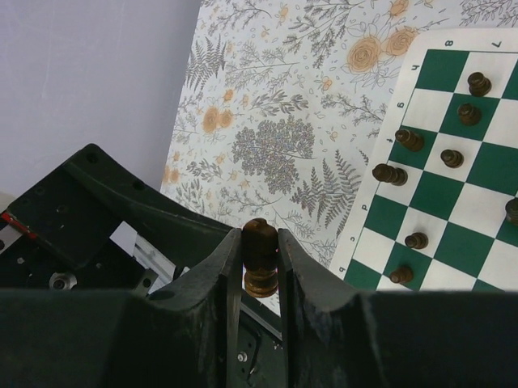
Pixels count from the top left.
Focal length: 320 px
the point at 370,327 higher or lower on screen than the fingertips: Lower
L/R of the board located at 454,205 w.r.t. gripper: Right
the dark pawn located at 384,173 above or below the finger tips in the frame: Above
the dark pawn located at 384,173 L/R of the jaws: Right
